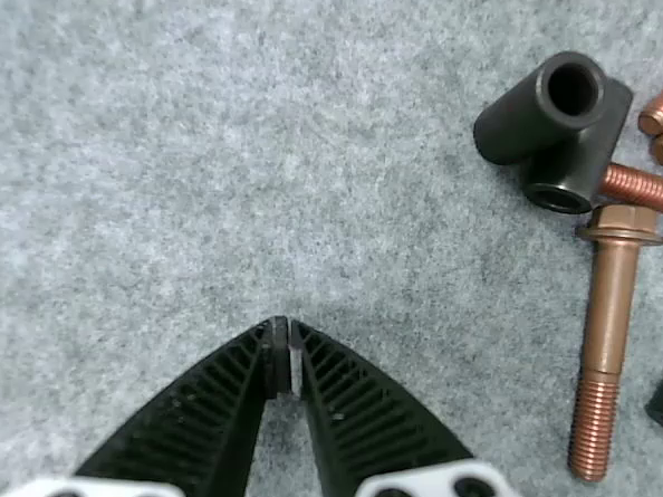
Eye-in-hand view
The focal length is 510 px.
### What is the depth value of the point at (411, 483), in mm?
76mm

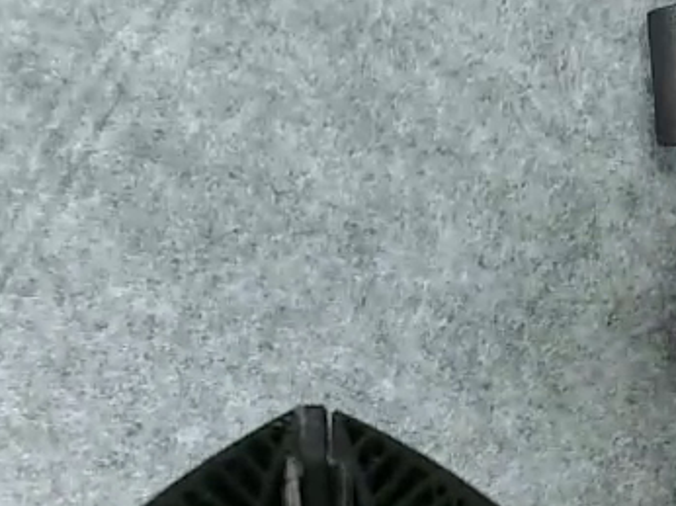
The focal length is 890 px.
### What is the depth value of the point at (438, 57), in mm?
214mm

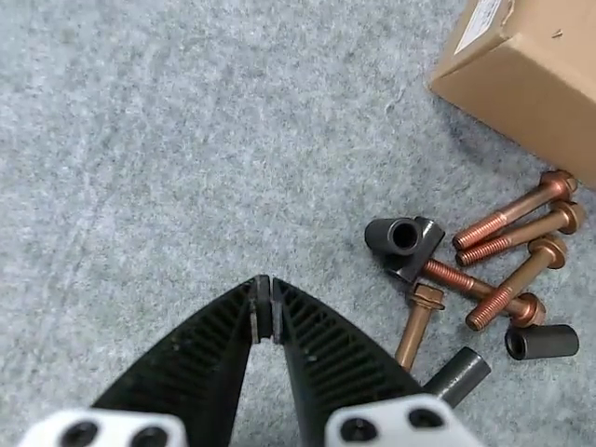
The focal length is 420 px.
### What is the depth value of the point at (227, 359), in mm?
98mm

